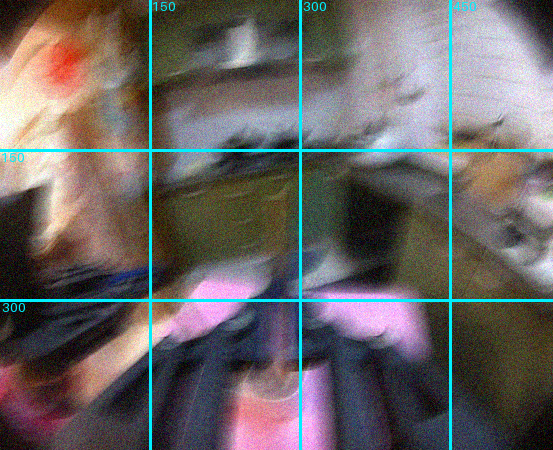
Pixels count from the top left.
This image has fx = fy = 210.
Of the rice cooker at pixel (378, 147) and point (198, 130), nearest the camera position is the rice cooker at pixel (378, 147).
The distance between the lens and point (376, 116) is one hundred thirty-nine centimetres.
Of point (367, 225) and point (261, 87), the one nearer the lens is point (367, 225).
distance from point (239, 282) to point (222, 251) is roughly one hundred twenty-two centimetres
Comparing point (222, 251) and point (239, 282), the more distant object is point (222, 251).
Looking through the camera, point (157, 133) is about one hundred fifty-three centimetres away.
